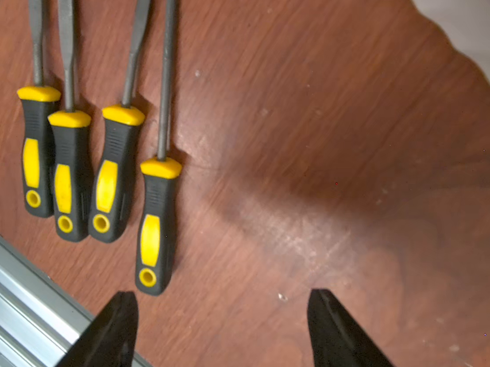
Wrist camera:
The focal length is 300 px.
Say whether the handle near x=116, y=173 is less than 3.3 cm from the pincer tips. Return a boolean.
false
